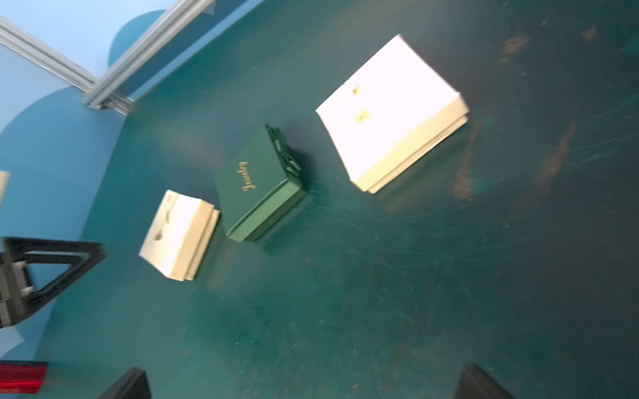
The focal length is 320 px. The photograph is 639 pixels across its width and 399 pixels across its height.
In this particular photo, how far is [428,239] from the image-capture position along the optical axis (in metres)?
0.228

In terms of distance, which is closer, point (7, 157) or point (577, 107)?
point (577, 107)

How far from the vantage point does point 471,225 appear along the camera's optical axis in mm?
216

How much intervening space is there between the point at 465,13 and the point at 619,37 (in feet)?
0.363

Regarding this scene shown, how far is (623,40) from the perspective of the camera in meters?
0.210

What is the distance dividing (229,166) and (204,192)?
99 mm

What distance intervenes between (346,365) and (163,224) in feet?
0.924

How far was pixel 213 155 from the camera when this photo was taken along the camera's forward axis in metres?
0.452

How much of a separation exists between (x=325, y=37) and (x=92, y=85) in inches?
26.82

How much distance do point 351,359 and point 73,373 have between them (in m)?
0.483

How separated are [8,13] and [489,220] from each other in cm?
96.1

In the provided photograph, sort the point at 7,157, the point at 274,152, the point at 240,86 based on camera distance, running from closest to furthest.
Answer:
the point at 274,152
the point at 240,86
the point at 7,157

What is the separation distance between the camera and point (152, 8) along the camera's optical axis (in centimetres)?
62.3

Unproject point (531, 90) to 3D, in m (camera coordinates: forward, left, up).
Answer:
(0.230, -0.140, 0.068)

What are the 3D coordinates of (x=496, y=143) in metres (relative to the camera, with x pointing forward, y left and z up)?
(0.229, -0.118, 0.035)

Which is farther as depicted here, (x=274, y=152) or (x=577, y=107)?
(x=274, y=152)

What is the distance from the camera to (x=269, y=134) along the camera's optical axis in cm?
33.4

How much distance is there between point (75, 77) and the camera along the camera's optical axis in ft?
2.423

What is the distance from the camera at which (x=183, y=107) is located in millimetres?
593

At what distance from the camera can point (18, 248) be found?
0.840 ft

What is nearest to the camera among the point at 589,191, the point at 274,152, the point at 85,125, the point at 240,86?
the point at 589,191

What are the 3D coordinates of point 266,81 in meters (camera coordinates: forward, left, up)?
(0.444, 0.075, 0.151)

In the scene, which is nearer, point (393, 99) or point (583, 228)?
point (583, 228)
